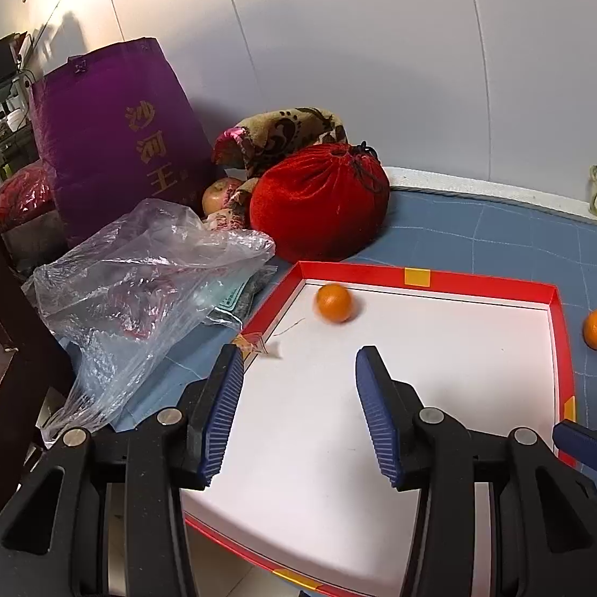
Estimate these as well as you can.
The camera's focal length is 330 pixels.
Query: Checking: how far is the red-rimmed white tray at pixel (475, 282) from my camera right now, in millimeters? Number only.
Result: 266
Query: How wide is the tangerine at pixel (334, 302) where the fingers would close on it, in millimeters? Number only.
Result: 37
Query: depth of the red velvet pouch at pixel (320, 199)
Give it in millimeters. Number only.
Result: 350
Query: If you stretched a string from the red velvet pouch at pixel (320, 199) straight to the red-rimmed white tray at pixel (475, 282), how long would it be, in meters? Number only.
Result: 0.182
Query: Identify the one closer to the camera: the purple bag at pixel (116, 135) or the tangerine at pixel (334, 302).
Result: tangerine
